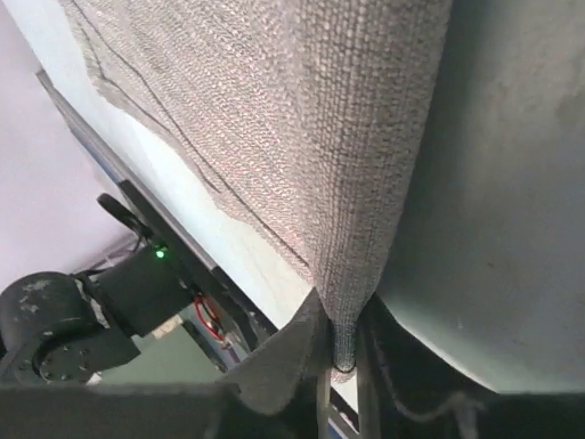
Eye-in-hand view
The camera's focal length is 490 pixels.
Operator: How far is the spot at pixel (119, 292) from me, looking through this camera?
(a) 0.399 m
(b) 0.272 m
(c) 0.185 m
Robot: a
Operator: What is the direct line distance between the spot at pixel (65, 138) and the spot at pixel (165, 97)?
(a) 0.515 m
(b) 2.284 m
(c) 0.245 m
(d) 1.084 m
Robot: a
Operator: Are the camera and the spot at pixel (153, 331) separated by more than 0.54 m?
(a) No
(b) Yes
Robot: a
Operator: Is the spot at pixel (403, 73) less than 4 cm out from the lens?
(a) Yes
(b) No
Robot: b
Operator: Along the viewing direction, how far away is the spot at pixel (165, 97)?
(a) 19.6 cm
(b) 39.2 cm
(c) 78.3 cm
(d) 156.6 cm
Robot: a
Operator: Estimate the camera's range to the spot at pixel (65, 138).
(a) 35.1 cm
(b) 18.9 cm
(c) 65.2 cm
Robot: c
